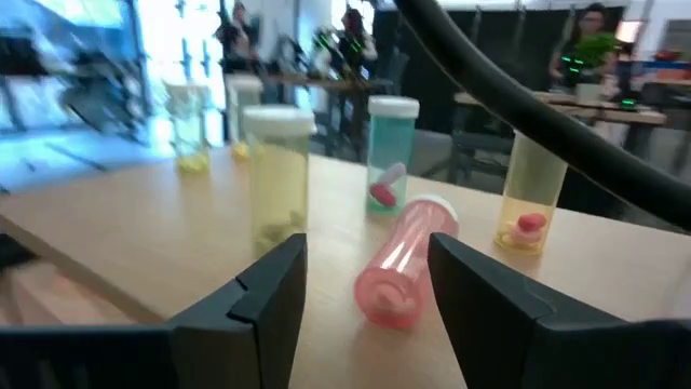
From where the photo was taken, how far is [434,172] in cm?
339.8

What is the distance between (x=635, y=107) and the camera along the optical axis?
223.6cm

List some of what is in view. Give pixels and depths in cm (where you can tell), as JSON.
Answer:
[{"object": "pink medicine bottle", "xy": [400, 265]}, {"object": "shelf", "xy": [131, 228], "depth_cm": 17.2}]

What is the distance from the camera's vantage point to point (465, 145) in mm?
2728

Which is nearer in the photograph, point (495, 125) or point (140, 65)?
point (495, 125)

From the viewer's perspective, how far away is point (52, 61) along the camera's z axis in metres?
3.263

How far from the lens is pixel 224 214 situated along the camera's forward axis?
192 mm

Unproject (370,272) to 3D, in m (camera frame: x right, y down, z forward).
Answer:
(0.009, 0.027, 0.117)

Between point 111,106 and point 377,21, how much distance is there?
3.128 meters

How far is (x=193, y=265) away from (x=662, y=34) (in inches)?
175.34

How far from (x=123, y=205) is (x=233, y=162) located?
3.81 inches

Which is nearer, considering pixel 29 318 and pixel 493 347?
pixel 493 347

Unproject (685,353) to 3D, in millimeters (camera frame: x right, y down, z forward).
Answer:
(37, 18, 37)

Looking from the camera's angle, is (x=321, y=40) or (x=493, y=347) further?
(x=321, y=40)

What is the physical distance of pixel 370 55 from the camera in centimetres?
351.6

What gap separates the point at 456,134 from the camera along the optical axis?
276.1 cm

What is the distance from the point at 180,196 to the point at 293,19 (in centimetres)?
394.2

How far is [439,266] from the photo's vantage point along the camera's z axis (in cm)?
10.3
